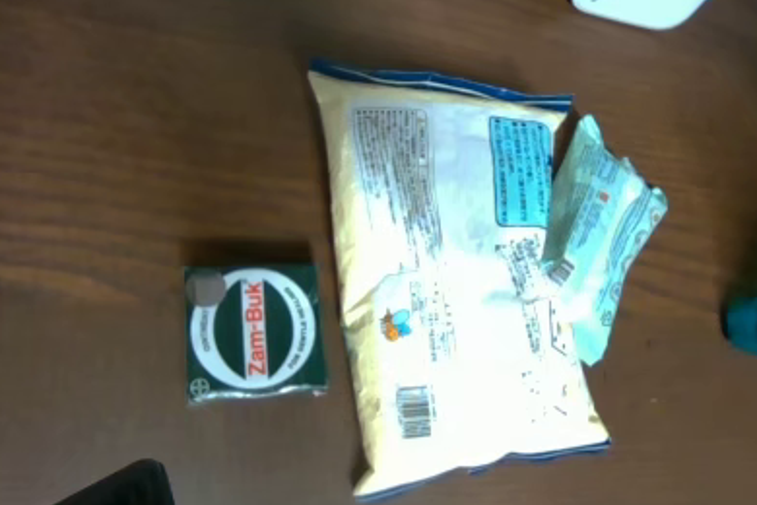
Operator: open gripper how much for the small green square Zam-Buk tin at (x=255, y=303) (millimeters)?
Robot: around 59 mm
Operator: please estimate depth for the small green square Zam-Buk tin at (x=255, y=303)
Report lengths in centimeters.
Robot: around 29 cm
